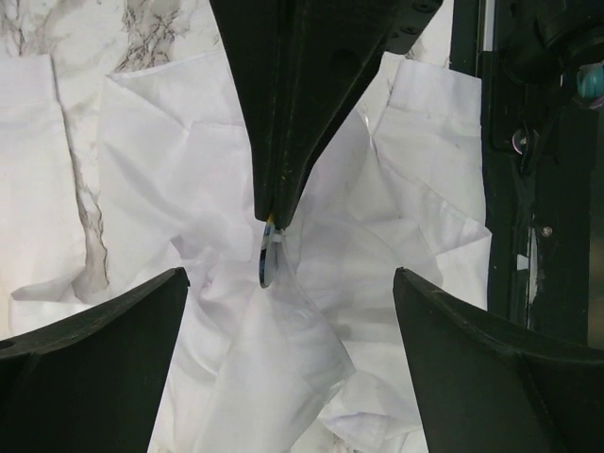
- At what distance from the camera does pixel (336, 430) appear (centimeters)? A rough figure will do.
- Around 28 centimeters
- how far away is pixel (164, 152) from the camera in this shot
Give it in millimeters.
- Around 378 millimeters
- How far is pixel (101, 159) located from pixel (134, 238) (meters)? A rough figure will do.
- Around 0.09 meters
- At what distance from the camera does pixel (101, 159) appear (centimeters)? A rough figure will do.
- Around 37 centimeters
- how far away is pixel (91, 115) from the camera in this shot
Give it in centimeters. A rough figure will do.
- Around 40 centimeters
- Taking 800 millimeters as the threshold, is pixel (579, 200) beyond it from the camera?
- No
